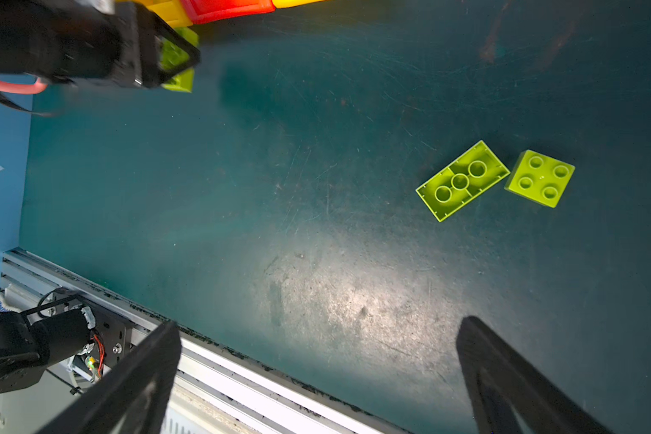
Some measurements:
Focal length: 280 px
Q: teleop check: sideways distance from claw to the square lime brick near (540, 177)? Report lengths in millimetres.
A: 173 millimeters right
Q: How much space is there between your fingertips and the long lime brick near (462, 179)? Report lengths in millimetres.
A: 203 millimeters
